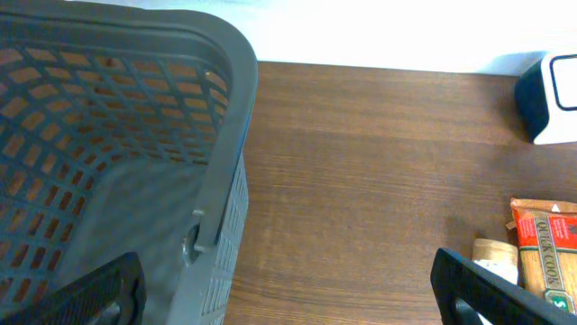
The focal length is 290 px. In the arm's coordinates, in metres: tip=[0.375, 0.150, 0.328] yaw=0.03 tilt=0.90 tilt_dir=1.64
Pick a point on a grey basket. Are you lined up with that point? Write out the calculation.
Grey basket: at (149, 59)
Where the gripper would land if lowered vertically: (300, 294)
Offset right in the image ≈ -0.127 m
Offset up in the image ≈ 0.179 m
Image right, in the arm's axes = (cos(yaw), sin(yaw)) = (cos(0.03), sin(0.03)) = (1.000, 0.030)
Image up, in the arm's axes = (-sin(yaw), cos(yaw)) = (-0.030, 1.000)
Move = offset right × image right + offset up × image up = -0.127 × (1.000, 0.030) + 0.179 × (-0.030, 1.000) = (-0.132, 0.175) m
New position = tip + move = (0.375, 0.150) + (-0.132, 0.175) = (0.243, 0.325) m
Distance to move = √((-0.132)² + 0.175²) = 0.219 m
Lined up (within 0.02 m)? 0.219 ≥ 0.02, so no
